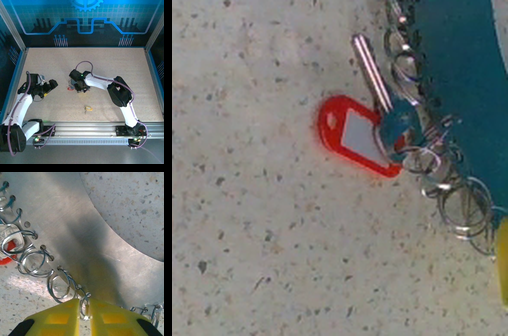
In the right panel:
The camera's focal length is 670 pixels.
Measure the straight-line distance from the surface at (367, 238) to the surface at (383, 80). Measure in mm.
It comes to 62 millimetres.
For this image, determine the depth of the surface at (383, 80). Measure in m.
Somewhere near 0.26 metres.
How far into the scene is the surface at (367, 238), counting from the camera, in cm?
27 centimetres.
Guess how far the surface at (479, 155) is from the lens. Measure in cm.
I'd say 30 centimetres.
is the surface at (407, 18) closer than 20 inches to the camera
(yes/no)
yes
